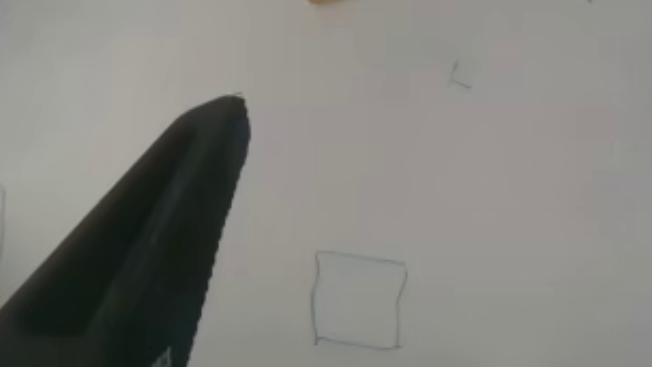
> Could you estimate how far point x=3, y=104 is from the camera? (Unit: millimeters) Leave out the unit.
427
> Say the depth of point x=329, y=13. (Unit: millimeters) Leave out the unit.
409
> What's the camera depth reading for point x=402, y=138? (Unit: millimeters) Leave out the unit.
395
